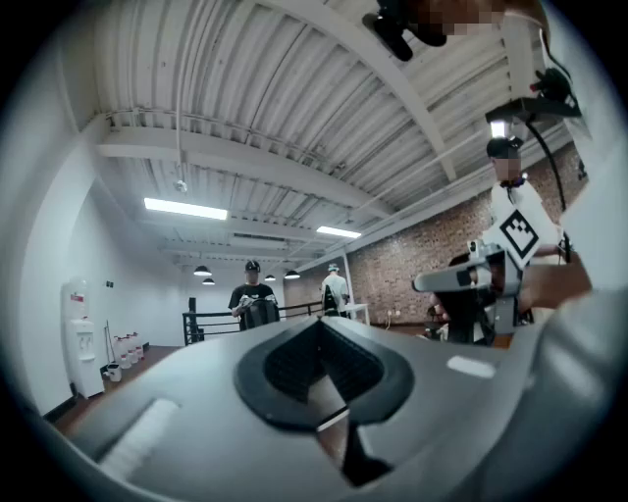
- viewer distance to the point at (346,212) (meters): 3.54
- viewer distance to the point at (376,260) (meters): 4.09
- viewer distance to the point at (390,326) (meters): 3.39
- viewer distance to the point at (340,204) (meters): 3.20
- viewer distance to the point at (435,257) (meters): 2.79
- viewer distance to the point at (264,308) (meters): 1.18
